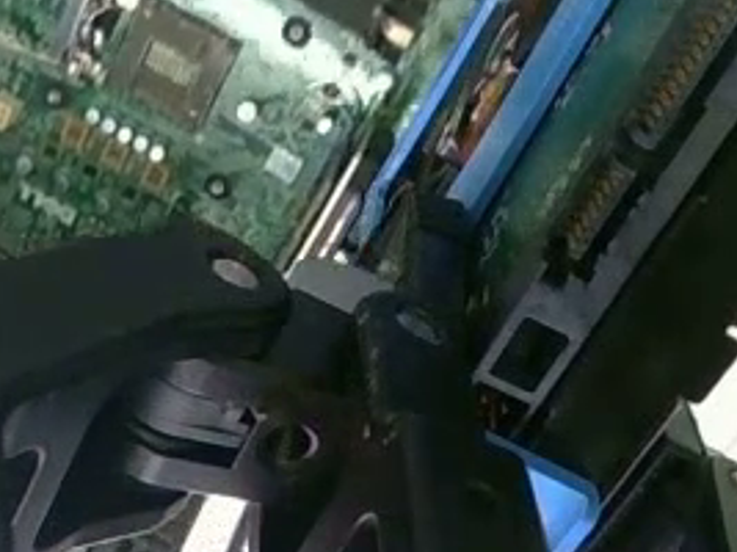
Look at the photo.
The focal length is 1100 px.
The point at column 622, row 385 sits 4.8 in from the camera.
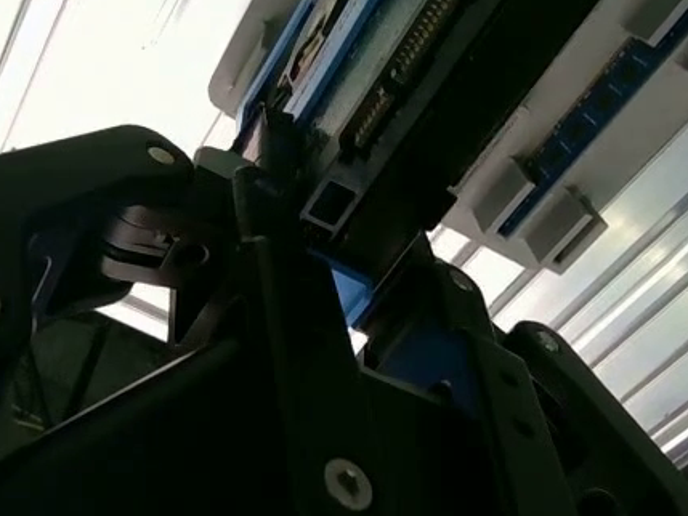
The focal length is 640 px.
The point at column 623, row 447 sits 4.1 in from the camera.
